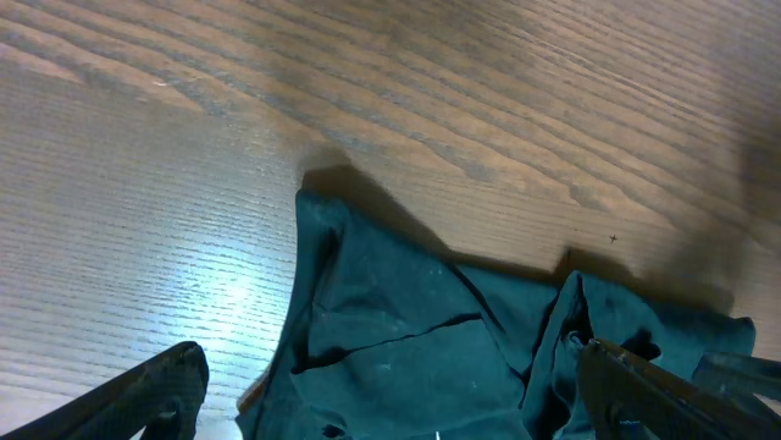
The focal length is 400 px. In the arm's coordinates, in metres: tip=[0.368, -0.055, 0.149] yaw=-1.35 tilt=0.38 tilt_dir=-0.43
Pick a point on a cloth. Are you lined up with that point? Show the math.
Cloth: pixel (430, 344)
Spot straight below the gripper: (334, 244)
Error right in the picture: about 0.060 m
Error up in the picture: about -0.068 m
Picture right, in the arm's axes = (cos(yaw), sin(yaw)) = (cos(-1.35), sin(-1.35)) = (0.219, -0.976)
Picture up, in the arm's axes = (-sin(yaw), cos(yaw)) = (0.976, 0.219)
Move = error right * picture right + error up * picture up = 0.060 * (0.219, -0.976) + (-0.068) * (0.976, 0.219) = (-0.053, -0.073) m
Target = tip + move = (0.368, -0.055) + (-0.053, -0.073) = (0.315, -0.128) m
Length of the move = sqrt((-0.053)^2 + (-0.073)^2) = 0.090 m
Lined up (within 0.02 m)? 0.090 >= 0.02, so no
